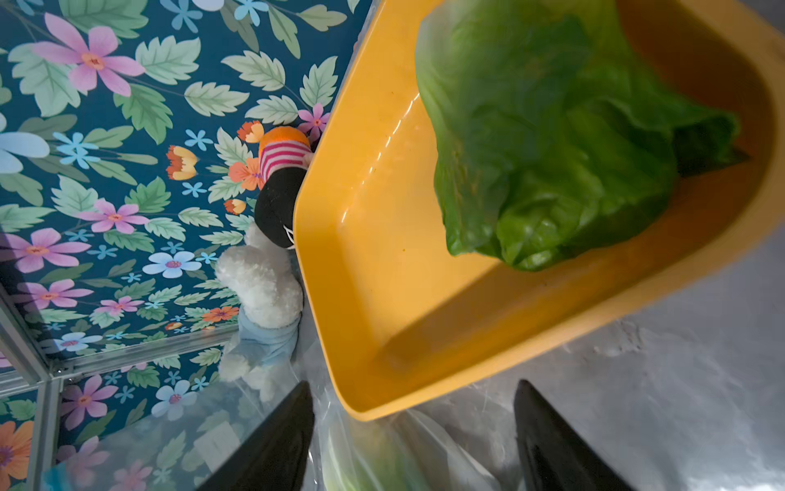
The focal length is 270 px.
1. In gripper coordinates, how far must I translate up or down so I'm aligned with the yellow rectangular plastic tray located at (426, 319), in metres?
Down 0.108 metres
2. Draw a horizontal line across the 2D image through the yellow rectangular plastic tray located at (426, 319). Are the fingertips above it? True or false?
False
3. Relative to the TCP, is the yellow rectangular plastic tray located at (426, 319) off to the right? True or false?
True
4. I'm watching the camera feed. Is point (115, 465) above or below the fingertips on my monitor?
Below
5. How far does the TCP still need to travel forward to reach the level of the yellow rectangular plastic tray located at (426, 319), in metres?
0.157 metres
